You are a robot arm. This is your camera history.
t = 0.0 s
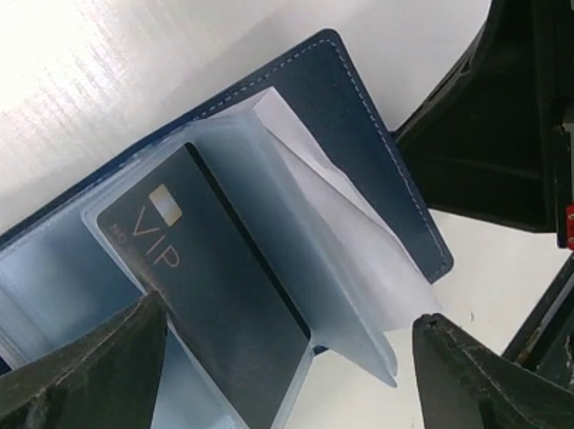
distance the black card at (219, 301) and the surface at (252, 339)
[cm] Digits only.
1.7
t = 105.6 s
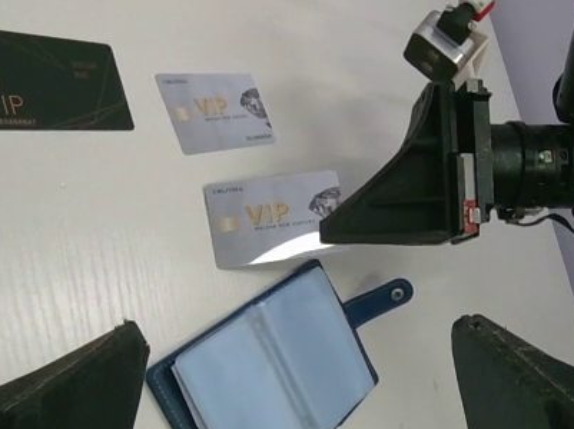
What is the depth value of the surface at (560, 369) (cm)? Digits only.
9.5
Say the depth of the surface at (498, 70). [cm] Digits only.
79.4
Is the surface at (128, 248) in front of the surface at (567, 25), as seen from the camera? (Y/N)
Y.
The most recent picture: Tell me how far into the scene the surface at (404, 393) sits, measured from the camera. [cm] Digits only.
42.6
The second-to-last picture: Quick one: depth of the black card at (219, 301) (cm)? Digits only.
16.4
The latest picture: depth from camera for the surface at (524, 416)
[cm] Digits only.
9.4
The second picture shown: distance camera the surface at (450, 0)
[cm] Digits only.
73.7
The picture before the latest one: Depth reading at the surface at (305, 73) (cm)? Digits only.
19.1
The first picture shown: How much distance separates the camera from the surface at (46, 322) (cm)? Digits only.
16.4
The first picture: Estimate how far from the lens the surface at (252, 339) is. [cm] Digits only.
17.0
